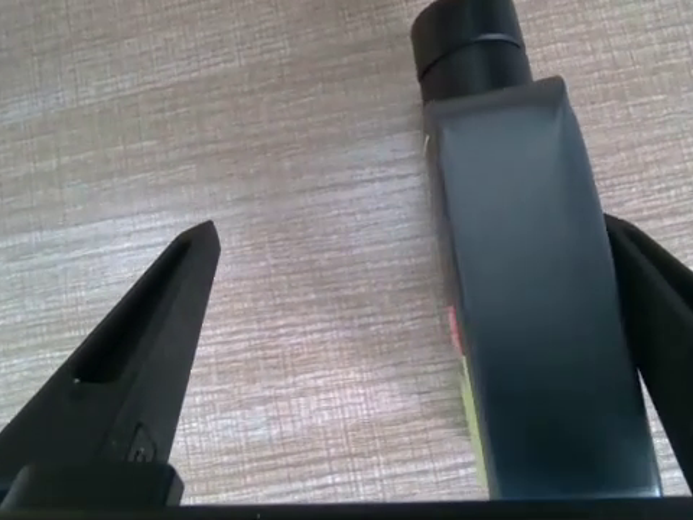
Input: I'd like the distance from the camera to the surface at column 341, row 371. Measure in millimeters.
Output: around 177 millimeters
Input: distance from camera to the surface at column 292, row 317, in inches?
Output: around 7.1 inches
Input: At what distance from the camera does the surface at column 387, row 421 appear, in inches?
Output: around 6.9 inches
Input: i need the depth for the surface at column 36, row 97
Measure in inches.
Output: around 7.7 inches
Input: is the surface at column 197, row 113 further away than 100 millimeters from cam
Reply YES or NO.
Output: YES
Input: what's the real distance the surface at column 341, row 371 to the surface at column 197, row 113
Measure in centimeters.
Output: around 11.6 centimeters
